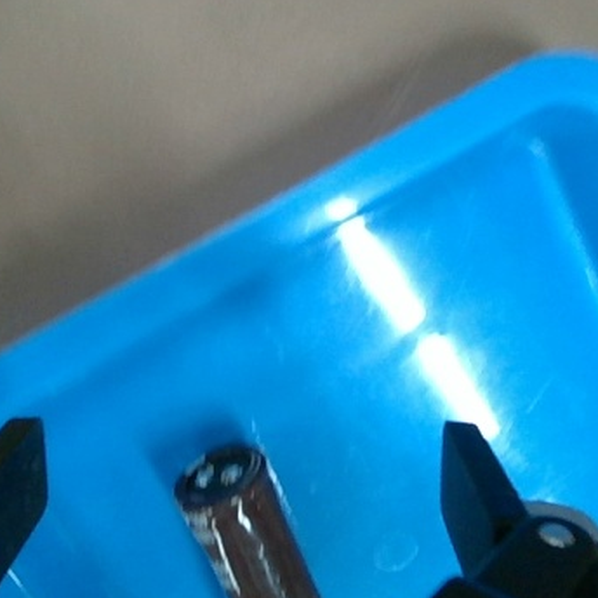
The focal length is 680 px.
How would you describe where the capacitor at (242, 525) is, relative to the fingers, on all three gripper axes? The displacement from the fingertips to the capacitor at (242, 525) in the end-effector frame is 2 mm left, 31 mm down and 23 mm forward.
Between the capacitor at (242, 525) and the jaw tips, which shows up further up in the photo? In the photo, the jaw tips appear further up.
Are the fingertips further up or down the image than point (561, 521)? The fingertips are further up in the image.
